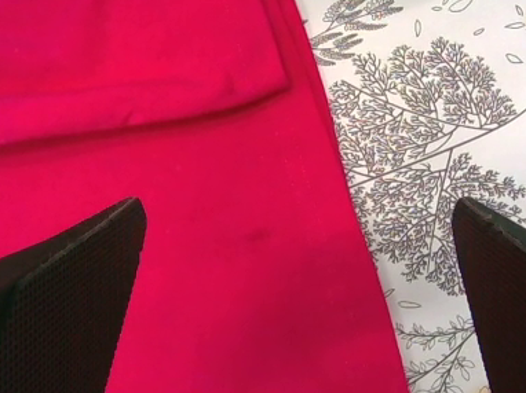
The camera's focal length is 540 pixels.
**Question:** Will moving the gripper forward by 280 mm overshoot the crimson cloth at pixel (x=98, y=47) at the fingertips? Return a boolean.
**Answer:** True

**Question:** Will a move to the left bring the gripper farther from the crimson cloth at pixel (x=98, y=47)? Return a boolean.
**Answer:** False

